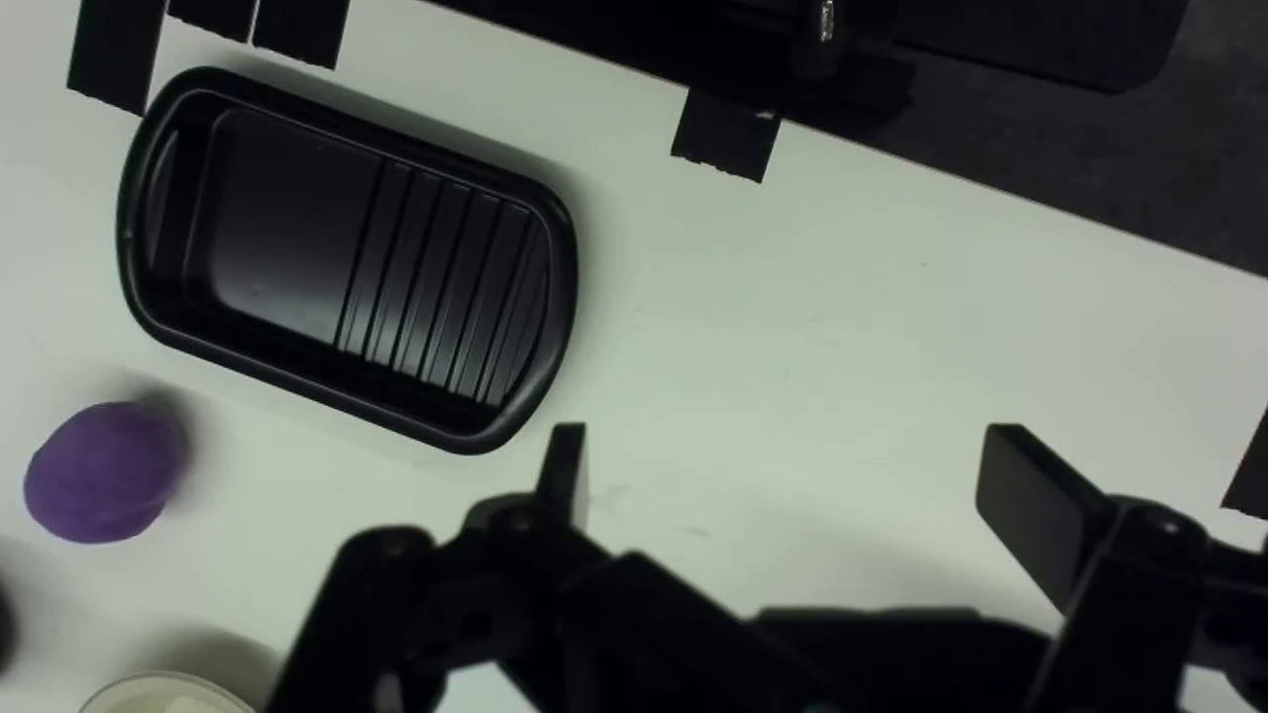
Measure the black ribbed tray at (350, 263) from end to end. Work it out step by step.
True size: about 25.8 cm
Edge pixels: (123, 184), (566, 342)
Apparent size = sqrt((566 - 123)^2 + (342 - 184)^2) = 470 px
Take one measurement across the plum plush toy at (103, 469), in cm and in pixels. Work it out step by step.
True size: about 7.2 cm
Edge pixels: (58, 429), (158, 516)
Apparent size = sqrt((158 - 58)^2 + (516 - 429)^2) = 133 px
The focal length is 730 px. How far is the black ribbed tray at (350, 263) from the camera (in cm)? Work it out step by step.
Depth = focal length * true size / apparent size = 730 * 25.8 / 470 = 40.1 cm
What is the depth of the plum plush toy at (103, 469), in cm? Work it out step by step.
Depth = focal length * true size / apparent size = 730 * 7.2 / 133 = 39.5 cm
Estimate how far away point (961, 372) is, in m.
0.38
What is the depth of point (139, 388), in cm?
44.6
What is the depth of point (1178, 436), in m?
0.38
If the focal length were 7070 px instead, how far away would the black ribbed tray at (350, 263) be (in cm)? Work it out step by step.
Depth = focal length * true size / apparent size = 7070 * 25.8 / 470 = 388.1 cm
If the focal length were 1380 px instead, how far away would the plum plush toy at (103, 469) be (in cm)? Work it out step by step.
Depth = focal length * true size / apparent size = 1380 * 7.2 / 133 = 74.7 cm
